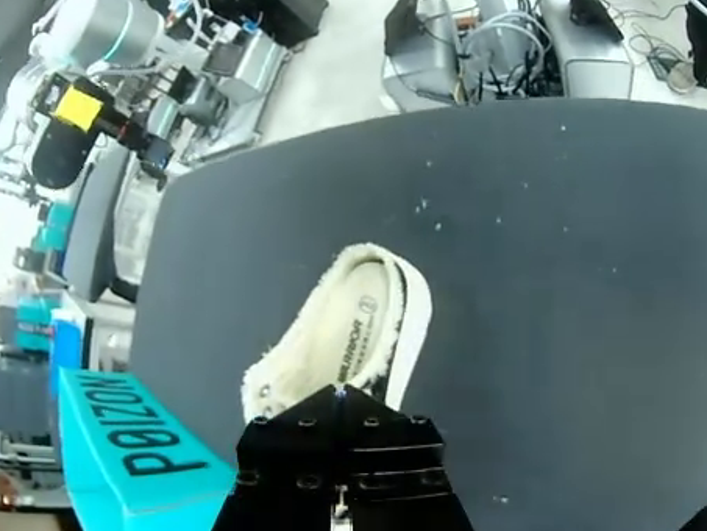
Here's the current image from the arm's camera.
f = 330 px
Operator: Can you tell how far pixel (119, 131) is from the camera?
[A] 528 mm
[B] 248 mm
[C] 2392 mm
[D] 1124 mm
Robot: B
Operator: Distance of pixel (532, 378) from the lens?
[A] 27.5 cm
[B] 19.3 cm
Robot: B
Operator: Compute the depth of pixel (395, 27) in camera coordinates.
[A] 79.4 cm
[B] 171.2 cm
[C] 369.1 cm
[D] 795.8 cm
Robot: A
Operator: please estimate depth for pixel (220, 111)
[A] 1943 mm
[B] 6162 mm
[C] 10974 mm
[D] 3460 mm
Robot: A
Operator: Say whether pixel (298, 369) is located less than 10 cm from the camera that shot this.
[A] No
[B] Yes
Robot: A
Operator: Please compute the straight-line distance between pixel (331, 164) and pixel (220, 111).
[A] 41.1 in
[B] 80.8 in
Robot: B
